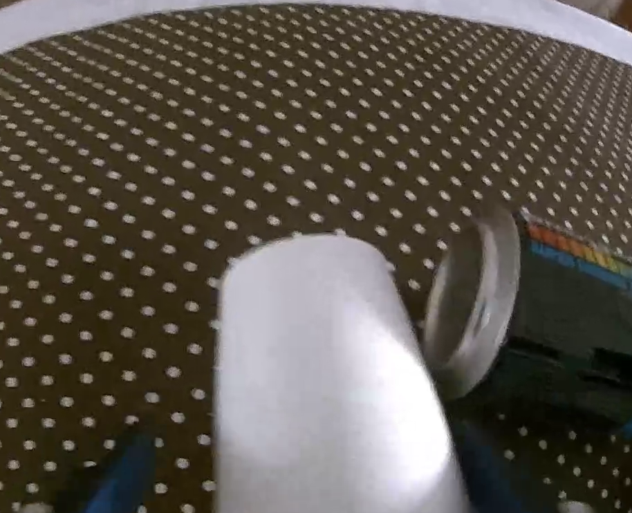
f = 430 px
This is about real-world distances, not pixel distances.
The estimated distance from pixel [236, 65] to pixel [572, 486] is 26.5 cm.
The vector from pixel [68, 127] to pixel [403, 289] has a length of 18.4 cm.
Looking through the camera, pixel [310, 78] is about 21.5 cm away.
